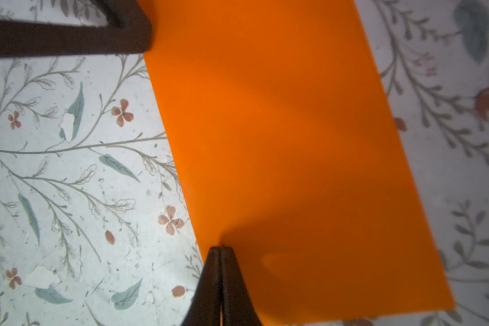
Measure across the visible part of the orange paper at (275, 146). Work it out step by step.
Actual size: about 9.8 cm
Edges: (180, 178), (389, 110)
Apparent size = sqrt((389 - 180)^2 + (178 - 110)^2) = 220 px
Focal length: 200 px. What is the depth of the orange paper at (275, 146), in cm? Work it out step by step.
Distance = focal length * actual size / apparent size = 200 * 9.8 / 220 = 8.9 cm
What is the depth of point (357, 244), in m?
0.083
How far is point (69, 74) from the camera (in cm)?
11.9
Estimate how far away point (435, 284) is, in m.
0.077
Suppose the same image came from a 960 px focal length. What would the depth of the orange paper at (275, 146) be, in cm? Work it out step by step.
Distance = focal length * actual size / apparent size = 960 * 9.8 / 220 = 42.8 cm
